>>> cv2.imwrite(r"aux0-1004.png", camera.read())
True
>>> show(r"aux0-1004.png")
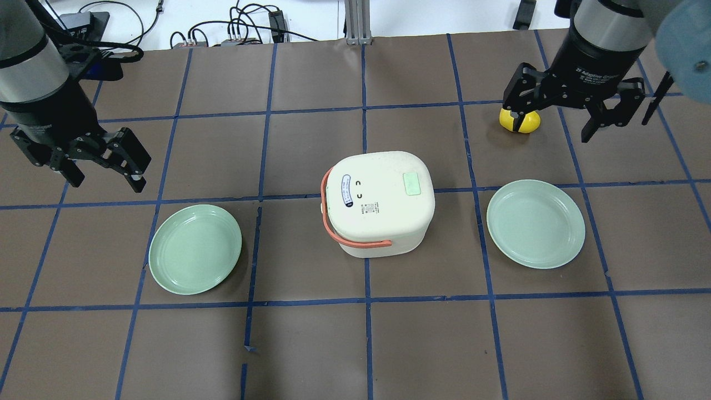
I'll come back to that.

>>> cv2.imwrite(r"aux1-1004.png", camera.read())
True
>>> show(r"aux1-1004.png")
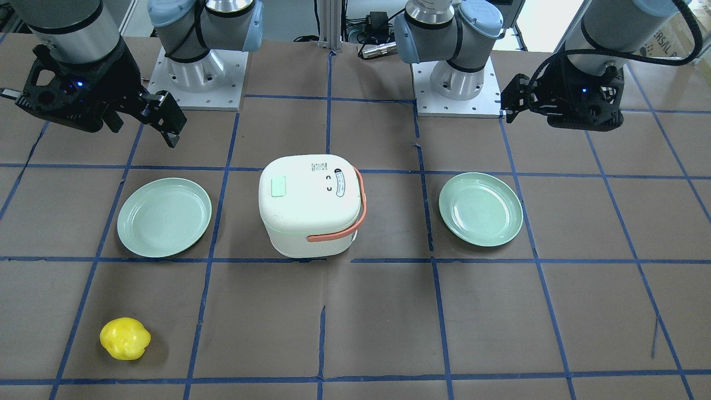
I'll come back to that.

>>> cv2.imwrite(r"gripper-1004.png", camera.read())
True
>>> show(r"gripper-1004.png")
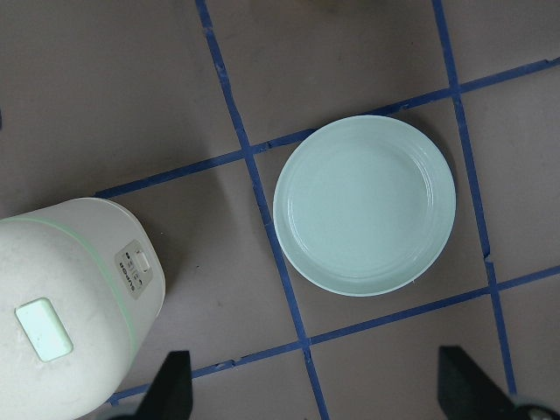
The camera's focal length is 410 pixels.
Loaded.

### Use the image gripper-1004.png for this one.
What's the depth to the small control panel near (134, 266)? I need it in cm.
approximately 37.0 cm

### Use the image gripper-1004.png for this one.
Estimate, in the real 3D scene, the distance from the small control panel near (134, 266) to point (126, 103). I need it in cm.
approximately 18.2 cm

